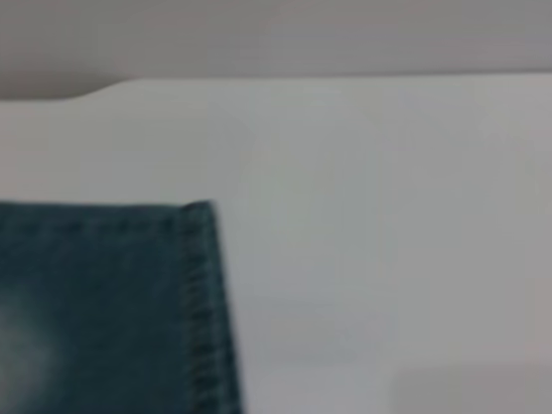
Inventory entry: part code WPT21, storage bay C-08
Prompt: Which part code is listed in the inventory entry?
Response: WPT21

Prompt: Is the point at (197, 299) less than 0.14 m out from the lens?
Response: No

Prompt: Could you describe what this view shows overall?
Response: A dark blue, denim-like piece of fabric with stitched edges lies at the lower left on a plain, pale surface. The rest of that surface looks empty, with a greyish band across the top. The picture is somewhat blurry.

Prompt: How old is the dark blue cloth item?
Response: The photo doesn't show how old it is, so I can't tell.

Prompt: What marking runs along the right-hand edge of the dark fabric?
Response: A puckered, stitched seam

